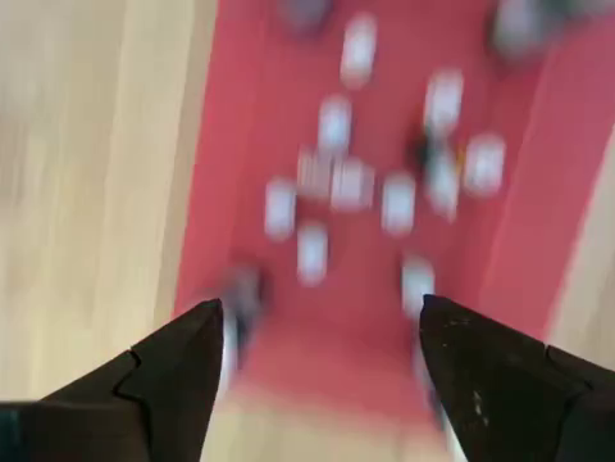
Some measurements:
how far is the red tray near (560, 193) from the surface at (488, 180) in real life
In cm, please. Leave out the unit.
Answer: 4.4
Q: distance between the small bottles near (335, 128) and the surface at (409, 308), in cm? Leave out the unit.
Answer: 12.6
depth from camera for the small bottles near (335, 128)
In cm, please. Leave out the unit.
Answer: 26.3
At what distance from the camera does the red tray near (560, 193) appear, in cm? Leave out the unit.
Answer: 26.2
